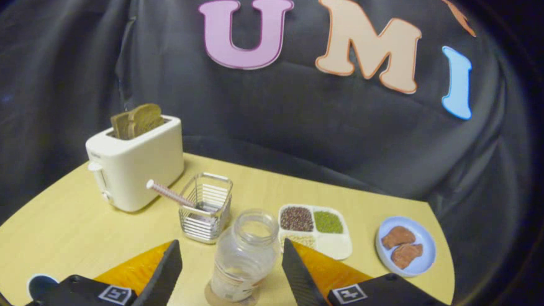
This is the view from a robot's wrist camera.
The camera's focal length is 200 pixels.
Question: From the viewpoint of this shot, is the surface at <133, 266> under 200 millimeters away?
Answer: Yep.

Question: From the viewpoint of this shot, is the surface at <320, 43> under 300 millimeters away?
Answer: Nope.

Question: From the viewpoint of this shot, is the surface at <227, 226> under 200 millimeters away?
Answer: Nope.

